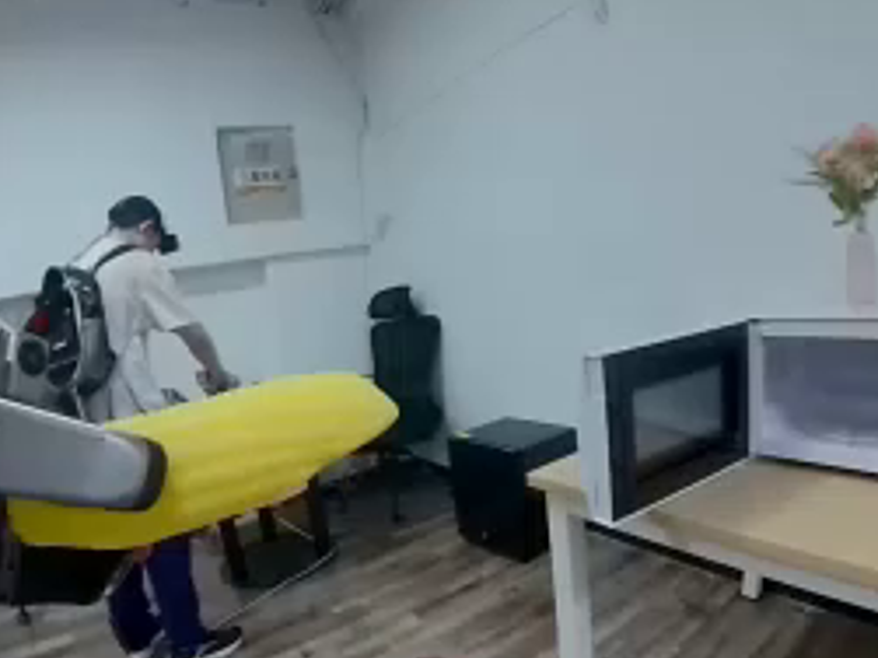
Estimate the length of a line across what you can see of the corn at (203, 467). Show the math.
Real size: about 4.3 cm
Edges: (187, 405), (219, 523)
Apparent size = sqrt((219 - 187)^2 + (523 - 405)^2) = 122 px
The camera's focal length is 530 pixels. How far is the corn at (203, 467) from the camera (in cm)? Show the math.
Depth = focal length * real size / apparent size = 530 * 4.3 / 122 = 18.7 cm
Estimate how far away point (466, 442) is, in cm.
218.9
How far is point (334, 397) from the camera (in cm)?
19.0
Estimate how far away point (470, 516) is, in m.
2.256
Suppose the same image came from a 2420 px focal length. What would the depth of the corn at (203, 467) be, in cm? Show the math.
Depth = focal length * real size / apparent size = 2420 * 4.3 / 122 = 85.3 cm
